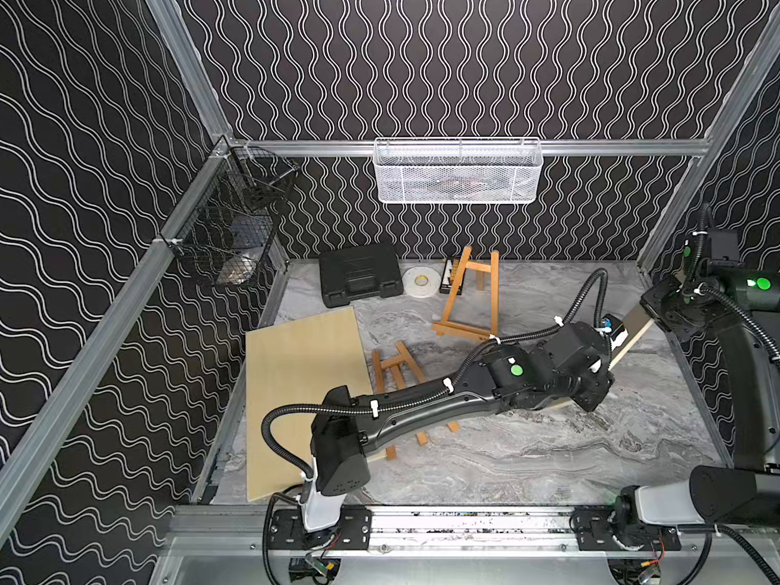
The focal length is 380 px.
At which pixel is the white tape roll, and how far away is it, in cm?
(418, 281), 117.9 cm
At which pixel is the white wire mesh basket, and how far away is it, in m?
(477, 167), 0.611 m
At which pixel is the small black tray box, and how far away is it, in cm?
(444, 287), 114.3 cm
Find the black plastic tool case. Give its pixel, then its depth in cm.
(346, 275), 112.0 cm
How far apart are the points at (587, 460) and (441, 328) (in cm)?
46.5
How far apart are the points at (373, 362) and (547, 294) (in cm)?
54.2
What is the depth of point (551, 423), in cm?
90.5
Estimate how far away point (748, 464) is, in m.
0.42
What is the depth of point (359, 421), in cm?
44.8
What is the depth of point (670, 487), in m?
0.57
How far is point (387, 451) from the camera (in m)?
0.86
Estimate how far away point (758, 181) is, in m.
0.82
